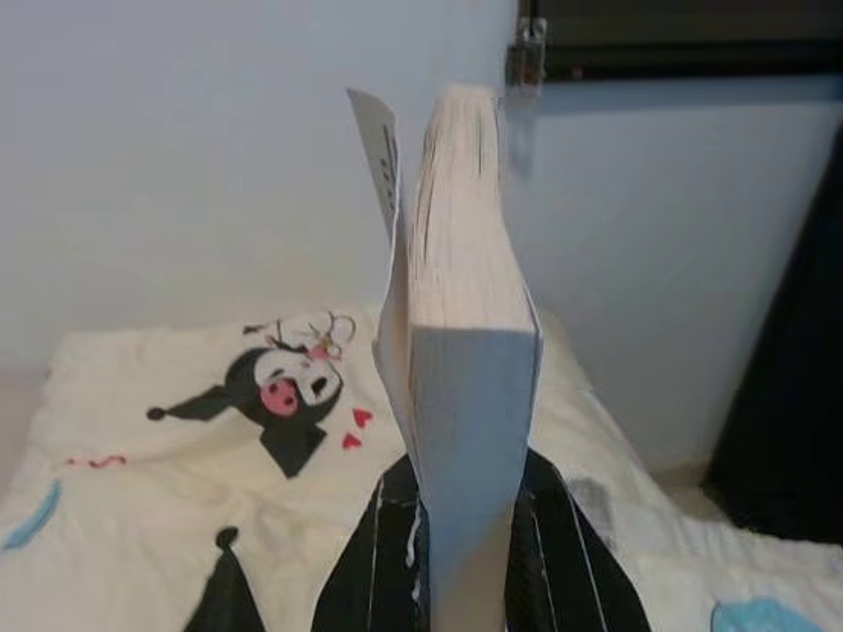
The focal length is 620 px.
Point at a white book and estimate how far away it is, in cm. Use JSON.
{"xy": [460, 343], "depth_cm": 7.6}
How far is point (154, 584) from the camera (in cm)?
40.2
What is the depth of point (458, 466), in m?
0.080
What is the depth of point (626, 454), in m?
0.600
